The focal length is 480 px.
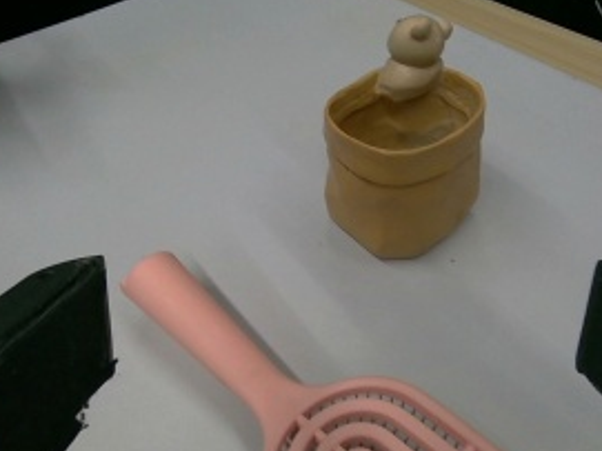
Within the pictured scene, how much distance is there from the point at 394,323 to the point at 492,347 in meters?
0.046

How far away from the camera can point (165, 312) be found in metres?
0.220

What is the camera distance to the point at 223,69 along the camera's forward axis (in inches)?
15.96

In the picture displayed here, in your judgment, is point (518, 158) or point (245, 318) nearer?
point (245, 318)

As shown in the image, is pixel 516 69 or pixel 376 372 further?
pixel 516 69

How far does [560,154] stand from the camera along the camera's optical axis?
0.310 m

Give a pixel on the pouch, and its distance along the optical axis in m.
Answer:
(403, 174), 0.214 m

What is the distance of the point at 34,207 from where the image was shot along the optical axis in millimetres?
313

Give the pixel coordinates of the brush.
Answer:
(249,358)

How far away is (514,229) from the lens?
0.894ft

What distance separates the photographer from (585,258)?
25.6 cm

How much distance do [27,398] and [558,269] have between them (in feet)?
0.836

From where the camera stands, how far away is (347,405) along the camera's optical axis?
0.606ft

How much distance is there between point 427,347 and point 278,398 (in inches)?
3.13

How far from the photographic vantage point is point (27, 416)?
65 mm

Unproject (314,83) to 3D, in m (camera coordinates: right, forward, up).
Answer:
(0.010, 0.383, 0.112)

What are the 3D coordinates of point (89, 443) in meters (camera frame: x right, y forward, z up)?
(-0.094, 0.211, -0.097)

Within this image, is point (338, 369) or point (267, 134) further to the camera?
point (267, 134)

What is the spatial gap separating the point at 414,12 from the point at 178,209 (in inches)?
11.78
